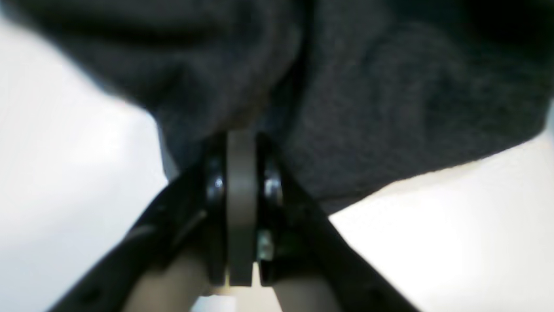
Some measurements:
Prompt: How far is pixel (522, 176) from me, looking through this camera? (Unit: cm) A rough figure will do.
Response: 19 cm

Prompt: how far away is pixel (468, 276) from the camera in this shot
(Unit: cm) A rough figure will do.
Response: 18 cm

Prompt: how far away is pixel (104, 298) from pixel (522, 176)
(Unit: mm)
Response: 203 mm

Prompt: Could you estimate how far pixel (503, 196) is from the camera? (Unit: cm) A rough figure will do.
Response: 19 cm

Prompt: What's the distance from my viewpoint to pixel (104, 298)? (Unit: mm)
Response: 56 mm

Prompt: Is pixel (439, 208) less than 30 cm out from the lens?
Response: yes

